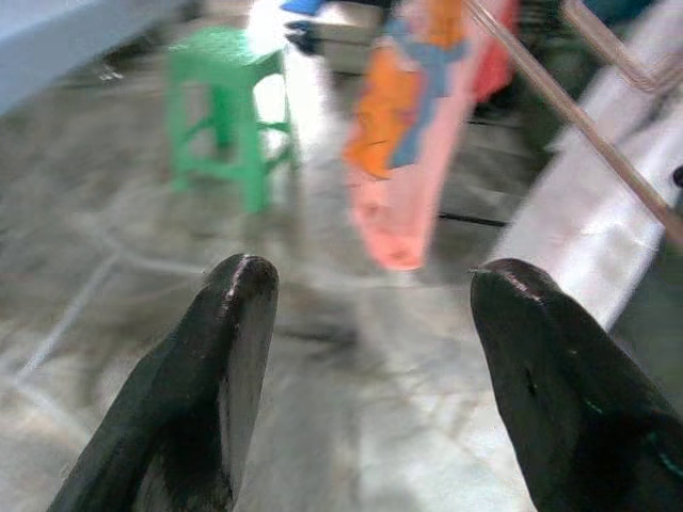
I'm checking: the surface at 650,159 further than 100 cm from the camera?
no
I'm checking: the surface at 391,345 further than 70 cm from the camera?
yes
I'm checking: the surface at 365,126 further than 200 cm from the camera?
no
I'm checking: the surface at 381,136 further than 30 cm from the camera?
yes
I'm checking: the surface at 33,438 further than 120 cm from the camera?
no
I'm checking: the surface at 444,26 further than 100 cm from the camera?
no
